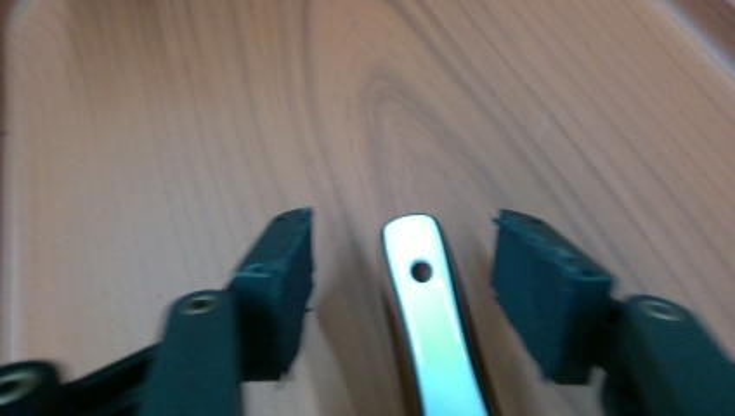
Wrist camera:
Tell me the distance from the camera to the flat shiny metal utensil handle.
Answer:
3.9 in
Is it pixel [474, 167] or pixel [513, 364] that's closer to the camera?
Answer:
pixel [513, 364]
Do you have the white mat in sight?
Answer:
no
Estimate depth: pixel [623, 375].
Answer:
2.5 in
